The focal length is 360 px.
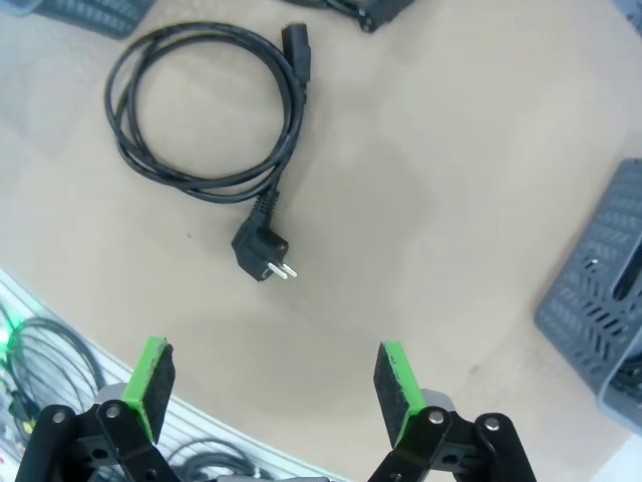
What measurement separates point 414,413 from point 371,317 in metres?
0.214

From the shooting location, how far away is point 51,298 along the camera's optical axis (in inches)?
12.17

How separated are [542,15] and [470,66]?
10.0cm

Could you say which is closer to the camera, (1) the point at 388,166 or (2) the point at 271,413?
(1) the point at 388,166

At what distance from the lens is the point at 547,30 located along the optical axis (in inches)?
9.33

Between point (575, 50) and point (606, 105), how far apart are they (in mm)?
60

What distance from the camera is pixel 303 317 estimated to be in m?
0.305

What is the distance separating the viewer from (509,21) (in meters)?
0.238

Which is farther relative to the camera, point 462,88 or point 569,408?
point 569,408

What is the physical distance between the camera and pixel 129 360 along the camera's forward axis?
1.059 feet

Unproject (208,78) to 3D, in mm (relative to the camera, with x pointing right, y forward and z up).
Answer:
(-89, 258, 134)

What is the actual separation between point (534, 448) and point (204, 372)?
1.299ft

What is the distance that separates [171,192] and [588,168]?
37.0 centimetres

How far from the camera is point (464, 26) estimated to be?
242 millimetres

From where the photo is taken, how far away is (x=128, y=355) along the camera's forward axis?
0.321 metres

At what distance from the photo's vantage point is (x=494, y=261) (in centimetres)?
29.0

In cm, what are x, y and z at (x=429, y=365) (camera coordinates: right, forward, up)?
(10.0, 31.5, -10.6)

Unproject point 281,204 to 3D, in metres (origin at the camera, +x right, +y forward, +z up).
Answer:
(-0.031, 0.282, 0.035)

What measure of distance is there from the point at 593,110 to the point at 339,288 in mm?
289

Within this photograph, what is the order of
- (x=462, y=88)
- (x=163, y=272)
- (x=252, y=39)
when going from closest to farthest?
(x=252, y=39), (x=462, y=88), (x=163, y=272)

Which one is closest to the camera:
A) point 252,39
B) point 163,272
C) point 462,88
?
point 252,39

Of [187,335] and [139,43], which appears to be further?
[187,335]

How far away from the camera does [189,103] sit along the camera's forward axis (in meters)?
0.263
